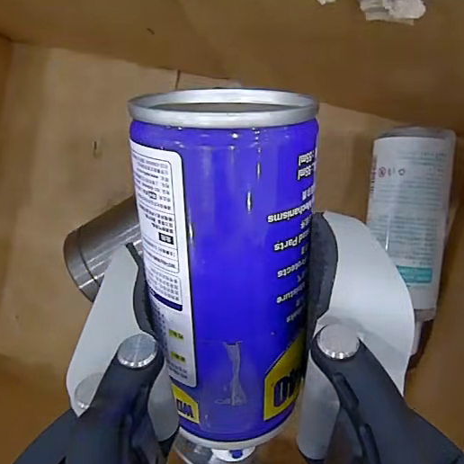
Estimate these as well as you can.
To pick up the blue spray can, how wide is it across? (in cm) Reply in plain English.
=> About 3.8 cm, judging by the image.
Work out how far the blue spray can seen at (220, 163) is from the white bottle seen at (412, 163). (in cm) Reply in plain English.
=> About 14.4 cm.
